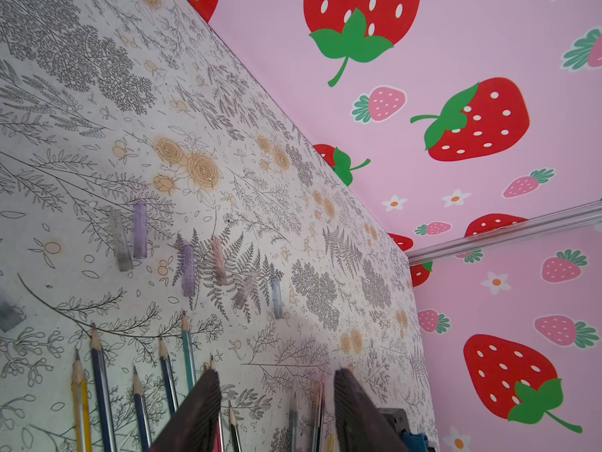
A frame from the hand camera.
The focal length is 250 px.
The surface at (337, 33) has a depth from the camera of 417mm.
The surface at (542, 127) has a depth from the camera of 533mm.
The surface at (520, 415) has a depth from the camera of 582mm.
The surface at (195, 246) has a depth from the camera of 247mm.
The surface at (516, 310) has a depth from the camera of 672mm.
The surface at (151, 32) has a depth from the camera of 287mm.
